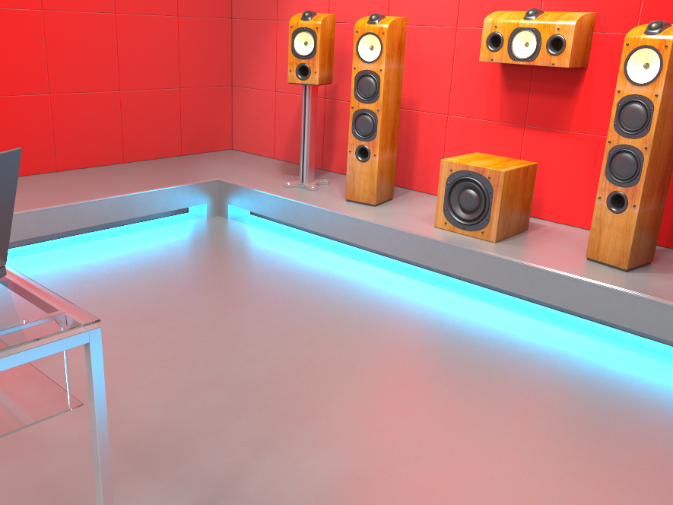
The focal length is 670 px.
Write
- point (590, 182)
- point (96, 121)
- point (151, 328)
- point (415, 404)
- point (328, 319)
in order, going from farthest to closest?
1. point (96, 121)
2. point (590, 182)
3. point (328, 319)
4. point (151, 328)
5. point (415, 404)

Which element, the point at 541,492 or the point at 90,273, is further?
the point at 90,273

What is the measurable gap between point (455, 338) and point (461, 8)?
80.0 inches

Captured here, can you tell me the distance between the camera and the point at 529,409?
235 cm

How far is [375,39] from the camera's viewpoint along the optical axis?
12.0 feet

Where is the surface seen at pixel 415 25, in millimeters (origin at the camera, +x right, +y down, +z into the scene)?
(476, -1370, 4103)

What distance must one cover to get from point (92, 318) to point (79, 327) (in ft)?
0.12

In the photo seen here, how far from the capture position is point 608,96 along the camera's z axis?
3.44 metres

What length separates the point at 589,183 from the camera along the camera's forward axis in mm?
3598

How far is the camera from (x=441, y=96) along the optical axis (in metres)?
4.08

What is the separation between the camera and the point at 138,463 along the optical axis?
1945 mm

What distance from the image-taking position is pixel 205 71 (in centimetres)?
509

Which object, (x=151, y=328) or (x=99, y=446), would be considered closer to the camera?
(x=99, y=446)

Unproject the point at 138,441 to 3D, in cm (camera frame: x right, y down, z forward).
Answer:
(-61, 58, 205)

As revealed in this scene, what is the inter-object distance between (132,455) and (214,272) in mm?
1574

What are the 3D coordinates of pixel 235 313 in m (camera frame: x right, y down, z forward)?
(-0.45, 0.27, 2.99)

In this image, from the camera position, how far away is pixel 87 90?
4420mm

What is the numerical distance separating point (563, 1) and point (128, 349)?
2.73 m

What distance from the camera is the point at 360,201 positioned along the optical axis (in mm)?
3951

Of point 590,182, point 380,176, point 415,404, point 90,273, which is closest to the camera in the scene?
point 415,404

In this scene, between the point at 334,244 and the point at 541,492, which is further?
the point at 334,244

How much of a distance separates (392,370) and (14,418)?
5.03 feet

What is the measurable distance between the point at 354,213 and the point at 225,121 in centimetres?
205
